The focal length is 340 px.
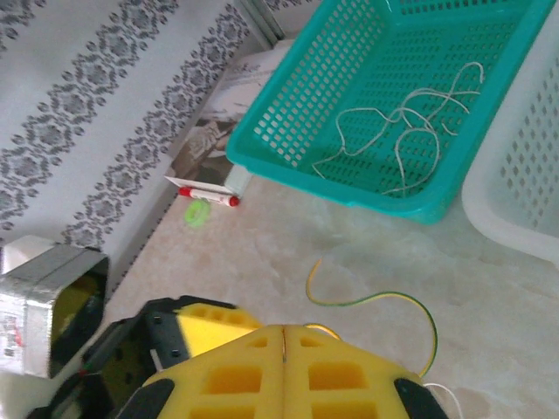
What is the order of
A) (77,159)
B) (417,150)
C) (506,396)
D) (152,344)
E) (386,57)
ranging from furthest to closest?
(77,159) → (386,57) → (417,150) → (506,396) → (152,344)

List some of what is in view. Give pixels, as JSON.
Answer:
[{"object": "whitish cable", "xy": [410, 131]}]

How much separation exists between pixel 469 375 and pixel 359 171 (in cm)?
23.2

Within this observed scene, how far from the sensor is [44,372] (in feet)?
0.445

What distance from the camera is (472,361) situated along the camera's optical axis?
0.261 metres

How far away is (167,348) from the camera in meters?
0.216

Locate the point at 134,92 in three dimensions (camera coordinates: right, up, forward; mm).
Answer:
(-249, 207, 588)

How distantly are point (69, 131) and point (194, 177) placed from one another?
0.695ft

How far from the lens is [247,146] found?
0.406 meters

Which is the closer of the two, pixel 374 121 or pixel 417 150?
pixel 417 150

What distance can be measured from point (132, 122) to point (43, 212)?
0.205 m

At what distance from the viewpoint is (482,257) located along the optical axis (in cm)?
29.3

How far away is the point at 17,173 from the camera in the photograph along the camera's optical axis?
507 millimetres

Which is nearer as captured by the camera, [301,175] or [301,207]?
[301,175]

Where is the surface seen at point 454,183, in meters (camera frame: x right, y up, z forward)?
(0.118, 0.020, 0.230)

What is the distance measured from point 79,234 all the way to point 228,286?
0.319 meters

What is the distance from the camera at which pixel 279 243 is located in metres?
0.429

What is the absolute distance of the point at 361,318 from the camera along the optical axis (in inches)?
12.87
